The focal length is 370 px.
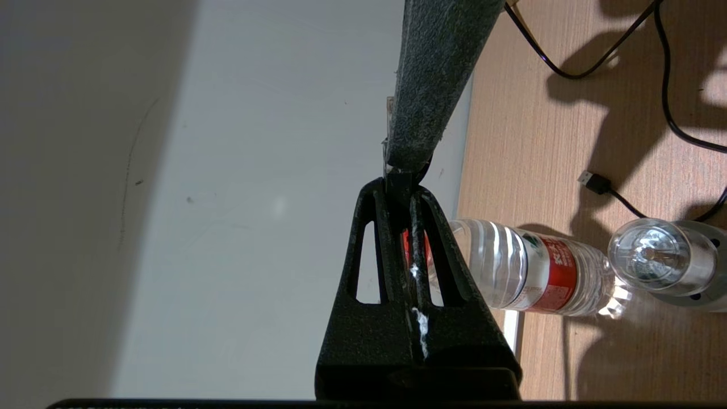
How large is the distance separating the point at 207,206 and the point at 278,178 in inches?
3.20

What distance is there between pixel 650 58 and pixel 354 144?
309 mm

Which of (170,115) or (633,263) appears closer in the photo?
(633,263)

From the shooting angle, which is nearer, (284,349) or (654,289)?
(654,289)

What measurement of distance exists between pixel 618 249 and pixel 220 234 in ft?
1.15

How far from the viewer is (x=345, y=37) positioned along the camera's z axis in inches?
18.23

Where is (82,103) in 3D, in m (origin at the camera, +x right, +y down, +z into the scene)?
(-0.262, -0.098, 0.338)

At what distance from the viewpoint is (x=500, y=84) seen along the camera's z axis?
1.686 ft

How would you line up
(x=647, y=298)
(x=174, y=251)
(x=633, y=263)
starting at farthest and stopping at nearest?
(x=174, y=251) > (x=647, y=298) > (x=633, y=263)

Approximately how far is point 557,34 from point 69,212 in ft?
1.82

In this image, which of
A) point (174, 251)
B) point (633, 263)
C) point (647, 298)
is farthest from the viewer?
point (174, 251)

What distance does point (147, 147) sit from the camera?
360mm

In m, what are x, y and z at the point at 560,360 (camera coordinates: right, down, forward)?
(0.192, 0.149, 0.358)

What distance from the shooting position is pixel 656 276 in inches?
9.18

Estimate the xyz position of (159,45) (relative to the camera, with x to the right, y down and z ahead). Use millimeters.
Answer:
(-206, -165, 368)

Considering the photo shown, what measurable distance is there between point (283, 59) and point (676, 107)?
0.39 m

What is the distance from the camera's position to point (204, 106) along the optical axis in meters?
0.39

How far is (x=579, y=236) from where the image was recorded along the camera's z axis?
36.5 cm

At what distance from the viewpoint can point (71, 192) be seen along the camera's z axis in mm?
332

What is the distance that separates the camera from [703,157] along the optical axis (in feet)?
0.93

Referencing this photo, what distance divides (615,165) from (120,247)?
47.6 centimetres

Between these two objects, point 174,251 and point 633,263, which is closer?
point 633,263

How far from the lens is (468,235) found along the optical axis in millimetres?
268
